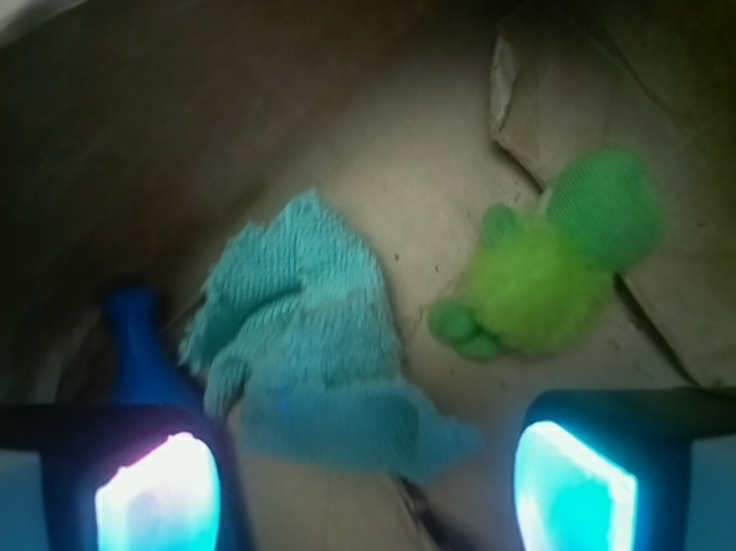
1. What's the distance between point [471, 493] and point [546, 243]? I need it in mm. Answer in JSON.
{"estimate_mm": 97}
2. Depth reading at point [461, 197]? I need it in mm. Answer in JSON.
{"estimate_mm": 154}
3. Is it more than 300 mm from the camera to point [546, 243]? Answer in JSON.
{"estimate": false}
